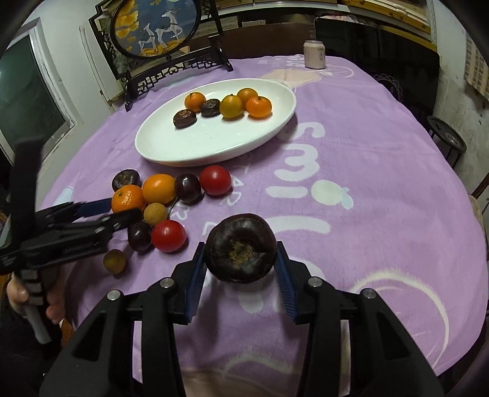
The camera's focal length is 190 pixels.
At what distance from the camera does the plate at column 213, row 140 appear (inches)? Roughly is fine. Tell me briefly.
Looks like 10 in.
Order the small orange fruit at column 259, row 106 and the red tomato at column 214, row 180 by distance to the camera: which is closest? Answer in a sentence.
The closer one is the red tomato.
